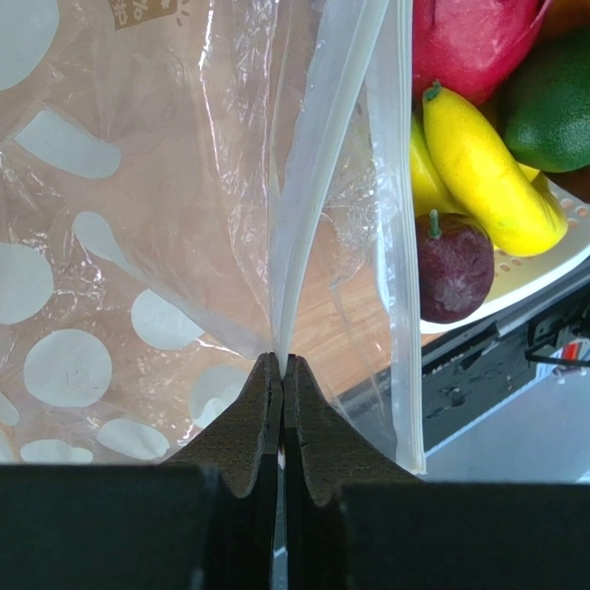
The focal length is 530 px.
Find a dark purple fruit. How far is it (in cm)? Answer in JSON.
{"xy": [455, 247], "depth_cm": 26.3}
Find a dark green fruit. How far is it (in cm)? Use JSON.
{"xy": [583, 84], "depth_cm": 24.5}
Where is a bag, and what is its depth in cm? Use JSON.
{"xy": [83, 187], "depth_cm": 26.2}
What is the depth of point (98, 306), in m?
0.28
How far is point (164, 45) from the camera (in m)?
0.25
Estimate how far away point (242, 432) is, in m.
0.09
